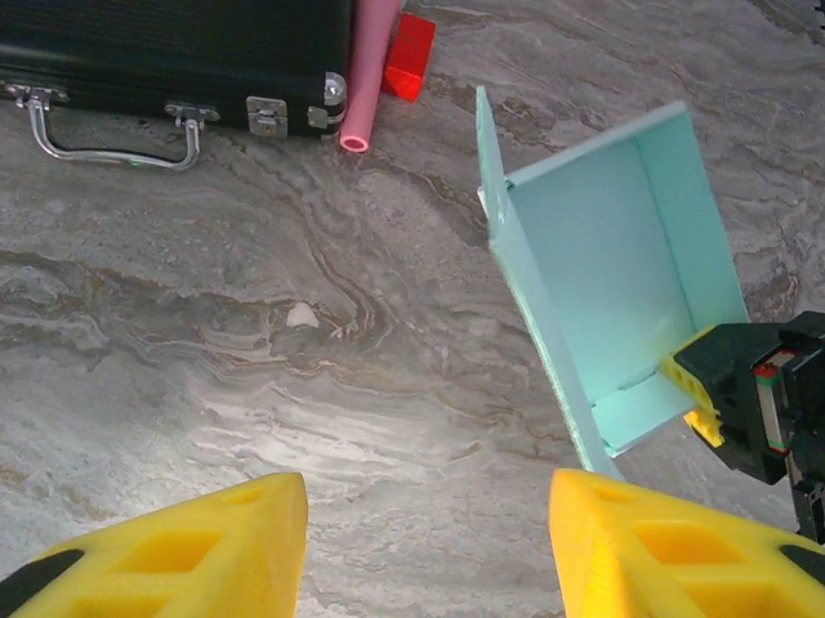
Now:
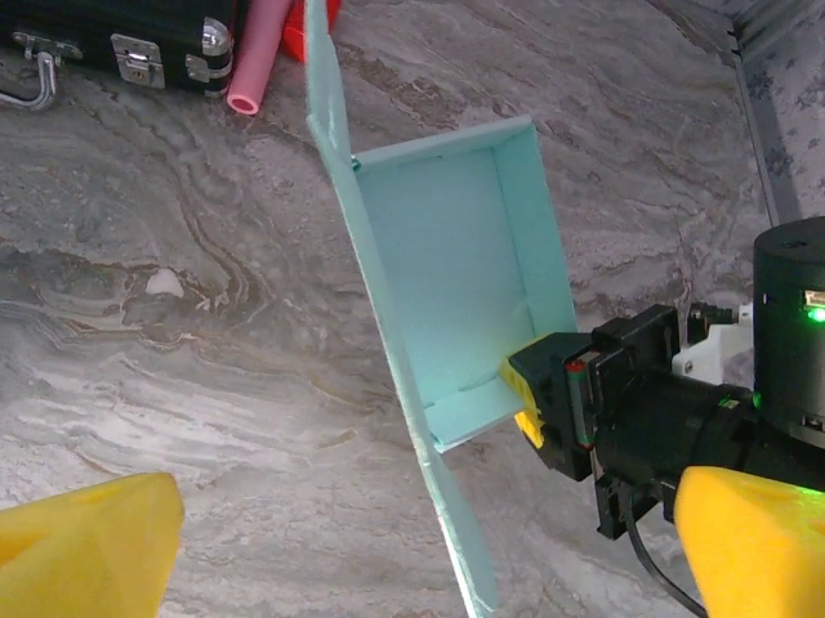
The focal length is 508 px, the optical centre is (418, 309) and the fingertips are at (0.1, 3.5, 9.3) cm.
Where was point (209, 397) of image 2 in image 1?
[350, 417]
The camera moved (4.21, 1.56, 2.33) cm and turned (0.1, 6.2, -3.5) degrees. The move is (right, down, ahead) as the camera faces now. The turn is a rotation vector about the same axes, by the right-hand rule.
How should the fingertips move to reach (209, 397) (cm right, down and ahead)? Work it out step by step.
In image 1: (350, 417)
Lens distortion: small
Corrected for the turn = (350, 417) rotated by (-0.1, -6.2, 3.5) degrees = (286, 414)
Shift in x = 286 - 209 = 77 px
Pixels from centre = 286 - 418 = -132 px
Depth = (focal length * move right - pixels from centre * move ahead) / shift = (508 * 4.21 - (-132) * 2.33) / 77 = (2138.68 - (-307.56)) / 77 = 2446.24 / 77 = 31.8 cm
Right of the camera = (x - centre x) * depth / focal length = (209 - 418) * 31.8 / 508 = -13.1 cm
Down from the camera = (y - centre y) * depth / focal length = (397 - 309) * 31.8 / 508 = 5.5 cm
From the fingertips = (right, down, depth) - fingertips = (-13.1, 5.5, 31.8) - (0.1, 3.5, 9.3) = (-13.2, 2.0, 22.5) cm
Would the fingertips close on that exact spot? no
